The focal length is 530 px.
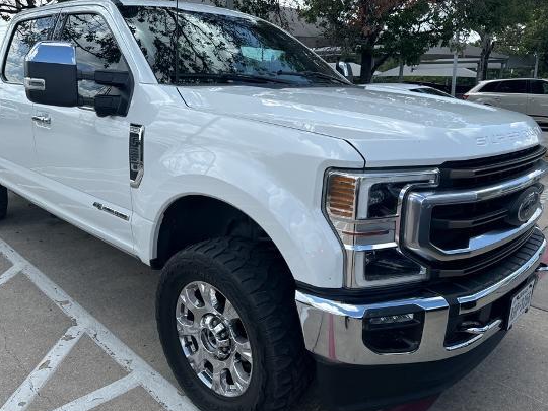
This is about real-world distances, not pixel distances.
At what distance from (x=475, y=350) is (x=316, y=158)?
1142mm

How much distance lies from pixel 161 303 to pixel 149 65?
1.29 metres

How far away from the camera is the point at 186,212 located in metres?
2.77

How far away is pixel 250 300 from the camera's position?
2.17 m

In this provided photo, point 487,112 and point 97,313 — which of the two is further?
point 97,313

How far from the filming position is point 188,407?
270 cm

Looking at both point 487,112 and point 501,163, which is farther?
point 487,112

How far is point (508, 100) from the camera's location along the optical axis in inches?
664

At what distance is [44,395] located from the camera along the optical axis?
8.99ft

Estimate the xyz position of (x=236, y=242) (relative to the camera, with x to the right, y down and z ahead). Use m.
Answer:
(-0.17, 0.17, 2.41)

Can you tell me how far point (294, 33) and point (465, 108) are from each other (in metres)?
9.89

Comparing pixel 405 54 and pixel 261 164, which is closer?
pixel 261 164

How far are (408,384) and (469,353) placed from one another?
1.15 ft

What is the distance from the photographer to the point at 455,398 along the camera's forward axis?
9.37 ft

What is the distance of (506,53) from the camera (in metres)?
29.6

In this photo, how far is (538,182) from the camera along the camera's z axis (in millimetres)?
2683

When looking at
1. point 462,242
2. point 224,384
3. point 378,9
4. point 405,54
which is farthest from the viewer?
point 405,54

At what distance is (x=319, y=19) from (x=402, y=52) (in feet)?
6.62

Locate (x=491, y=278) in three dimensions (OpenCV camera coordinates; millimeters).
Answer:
(915, 308, 2271)

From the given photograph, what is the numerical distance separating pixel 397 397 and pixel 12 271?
11.5ft

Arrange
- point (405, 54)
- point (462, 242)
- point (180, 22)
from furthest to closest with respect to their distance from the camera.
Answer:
point (405, 54) → point (180, 22) → point (462, 242)

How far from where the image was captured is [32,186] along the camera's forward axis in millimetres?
4001

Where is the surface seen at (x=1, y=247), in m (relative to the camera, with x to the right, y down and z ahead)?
(-2.57, 0.39, 4.94)
